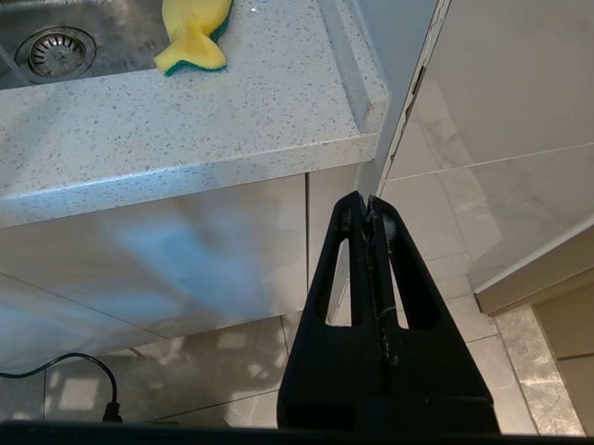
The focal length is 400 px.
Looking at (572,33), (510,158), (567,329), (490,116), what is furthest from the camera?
(567,329)

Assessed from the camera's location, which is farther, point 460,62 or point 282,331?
point 282,331

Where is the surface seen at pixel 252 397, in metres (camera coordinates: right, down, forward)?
(-0.102, 0.412, 0.940)

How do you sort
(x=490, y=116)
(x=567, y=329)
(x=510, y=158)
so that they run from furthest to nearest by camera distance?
(x=567, y=329)
(x=510, y=158)
(x=490, y=116)

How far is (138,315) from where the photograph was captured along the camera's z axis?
2.419 ft

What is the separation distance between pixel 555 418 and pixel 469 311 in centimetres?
30.9

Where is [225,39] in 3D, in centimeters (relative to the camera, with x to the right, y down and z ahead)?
(-5.9, -15.4, 34.0)

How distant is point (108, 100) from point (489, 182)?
1.138 feet

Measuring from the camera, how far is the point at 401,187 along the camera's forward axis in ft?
1.158

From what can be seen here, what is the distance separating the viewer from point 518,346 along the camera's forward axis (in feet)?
3.086

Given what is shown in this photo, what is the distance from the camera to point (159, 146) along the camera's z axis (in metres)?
0.301

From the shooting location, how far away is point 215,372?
0.962 metres

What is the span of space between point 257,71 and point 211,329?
30.40 inches

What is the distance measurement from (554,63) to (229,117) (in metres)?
0.223

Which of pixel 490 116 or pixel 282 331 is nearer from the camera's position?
pixel 490 116

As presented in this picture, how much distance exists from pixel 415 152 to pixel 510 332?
0.854 metres

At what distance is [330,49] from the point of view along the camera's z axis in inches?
12.96

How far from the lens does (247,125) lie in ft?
1.000

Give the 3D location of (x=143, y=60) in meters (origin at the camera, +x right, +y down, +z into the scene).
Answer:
(-0.236, -0.252, 0.636)

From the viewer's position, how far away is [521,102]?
0.859ft

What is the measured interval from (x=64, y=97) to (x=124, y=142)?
6.9 centimetres

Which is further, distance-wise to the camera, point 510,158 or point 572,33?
point 510,158

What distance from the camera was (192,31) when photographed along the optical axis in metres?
0.320
